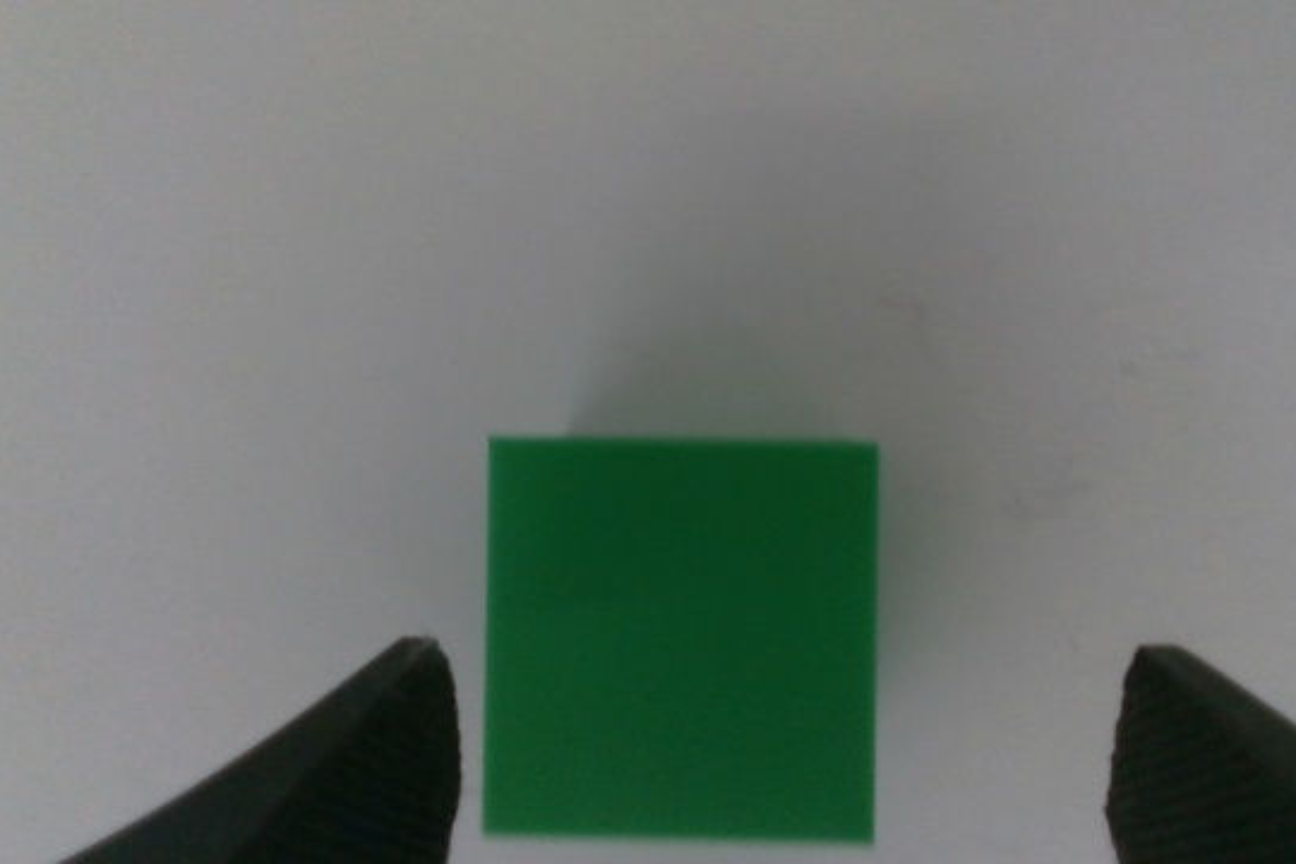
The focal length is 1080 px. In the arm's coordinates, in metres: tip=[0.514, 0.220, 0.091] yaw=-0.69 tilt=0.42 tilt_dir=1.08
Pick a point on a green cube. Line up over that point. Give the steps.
Green cube: pixel (682, 634)
Where the gripper would land: (794, 679)
Error right in the picture ≈ -0.015 m
Error up in the picture ≈ 0.006 m
Picture right, in the arm's axes = (cos(yaw), sin(yaw)) = (cos(-0.69), sin(-0.69)) = (0.771, -0.637)
Picture up, in the arm's axes = (-sin(yaw), cos(yaw)) = (0.637, 0.771)
Move = error right × picture right + error up × picture up = -0.015 × (0.771, -0.637) + 0.006 × (0.637, 0.771) = (-0.008, 0.014) m
Target = tip + move = (0.514, 0.220) + (-0.008, 0.014) = (0.506, 0.234) m
Length of the move = √((-0.008)² + 0.014²) = 0.016 m
Already lined up (within 0.02 m)? 0.016 < 0.02, so yes
